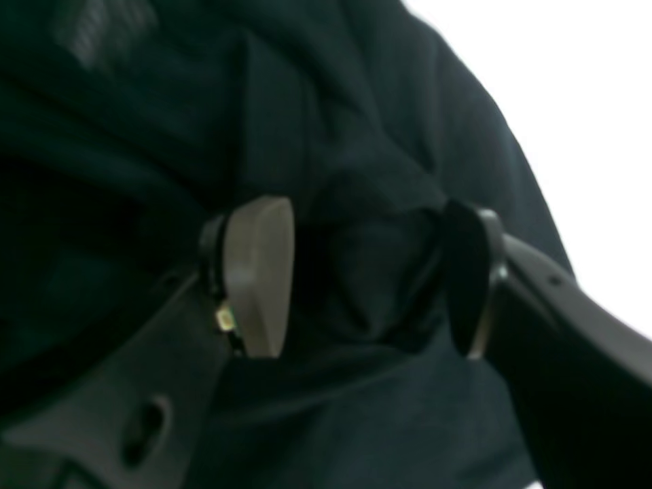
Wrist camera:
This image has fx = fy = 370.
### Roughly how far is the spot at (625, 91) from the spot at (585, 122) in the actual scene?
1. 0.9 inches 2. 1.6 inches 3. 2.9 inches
2.

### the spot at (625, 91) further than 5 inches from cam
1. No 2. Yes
2.

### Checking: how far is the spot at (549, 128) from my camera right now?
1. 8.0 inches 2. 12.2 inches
1.

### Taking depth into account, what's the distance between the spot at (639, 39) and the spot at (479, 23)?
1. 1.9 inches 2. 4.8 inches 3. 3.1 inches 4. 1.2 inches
2.

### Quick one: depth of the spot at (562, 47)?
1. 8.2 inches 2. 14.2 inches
1.

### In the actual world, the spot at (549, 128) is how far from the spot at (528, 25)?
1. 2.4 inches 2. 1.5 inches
1.

